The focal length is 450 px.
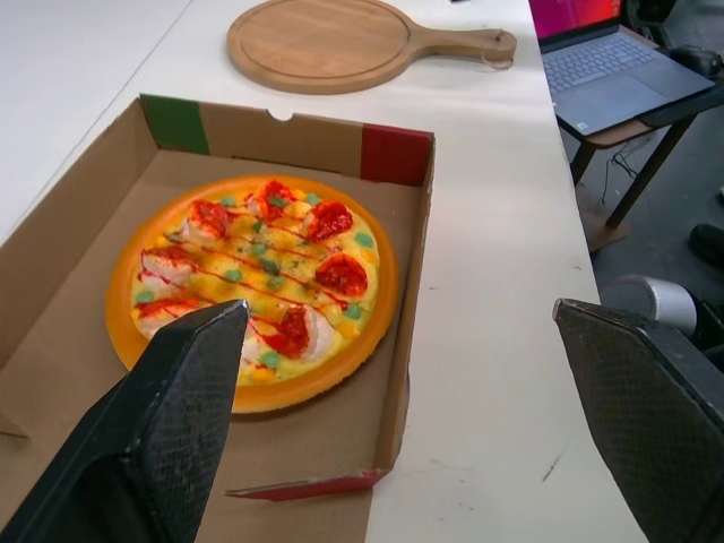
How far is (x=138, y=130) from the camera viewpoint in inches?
12.21

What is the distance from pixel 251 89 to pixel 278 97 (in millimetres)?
29

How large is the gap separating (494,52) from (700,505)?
1.466 ft

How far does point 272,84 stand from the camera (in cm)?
39.4

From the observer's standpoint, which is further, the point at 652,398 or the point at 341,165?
the point at 341,165

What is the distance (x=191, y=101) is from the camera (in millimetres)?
302

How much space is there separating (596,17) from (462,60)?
2.242 feet

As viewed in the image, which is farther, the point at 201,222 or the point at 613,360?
the point at 201,222

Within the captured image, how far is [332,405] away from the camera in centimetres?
21.8

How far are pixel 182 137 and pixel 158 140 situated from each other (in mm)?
20

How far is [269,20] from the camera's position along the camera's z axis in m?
0.46

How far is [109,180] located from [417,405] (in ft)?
0.79

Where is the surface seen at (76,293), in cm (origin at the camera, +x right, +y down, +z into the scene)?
(-16.6, 1.2, 25.5)

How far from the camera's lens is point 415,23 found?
454 mm

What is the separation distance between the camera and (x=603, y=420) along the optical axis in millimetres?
84

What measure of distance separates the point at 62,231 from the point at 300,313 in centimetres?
15.3

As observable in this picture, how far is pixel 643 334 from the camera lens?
0.239ft

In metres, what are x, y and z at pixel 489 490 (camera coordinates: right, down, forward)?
(0.057, 0.099, 0.199)

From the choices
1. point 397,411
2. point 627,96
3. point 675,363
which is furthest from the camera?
point 627,96

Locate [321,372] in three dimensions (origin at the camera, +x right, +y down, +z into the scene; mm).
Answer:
(-19, 47, 208)

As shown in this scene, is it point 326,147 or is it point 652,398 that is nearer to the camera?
point 652,398

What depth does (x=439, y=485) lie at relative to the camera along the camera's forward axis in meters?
0.20

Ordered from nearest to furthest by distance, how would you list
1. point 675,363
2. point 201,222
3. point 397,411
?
point 675,363 < point 397,411 < point 201,222
